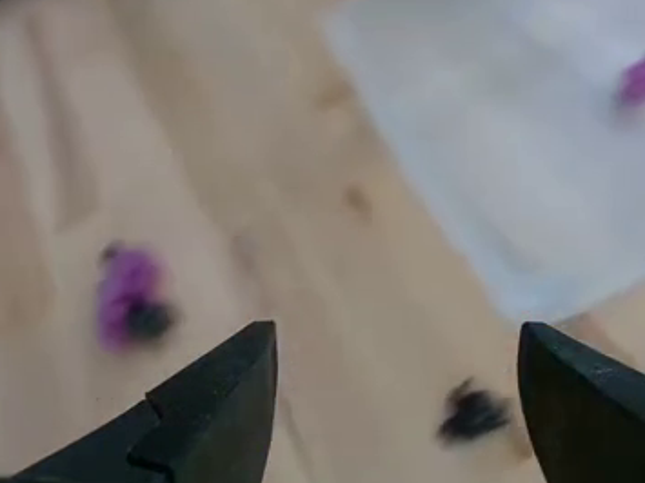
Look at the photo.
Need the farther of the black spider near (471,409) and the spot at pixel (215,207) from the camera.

the spot at pixel (215,207)

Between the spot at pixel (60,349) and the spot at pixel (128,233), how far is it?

~7.3cm

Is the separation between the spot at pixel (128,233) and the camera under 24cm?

no

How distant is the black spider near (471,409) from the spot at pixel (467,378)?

~1.4cm

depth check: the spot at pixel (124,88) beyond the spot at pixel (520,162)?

yes

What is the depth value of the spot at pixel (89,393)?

~29.7cm

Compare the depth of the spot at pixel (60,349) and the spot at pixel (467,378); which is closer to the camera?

the spot at pixel (467,378)

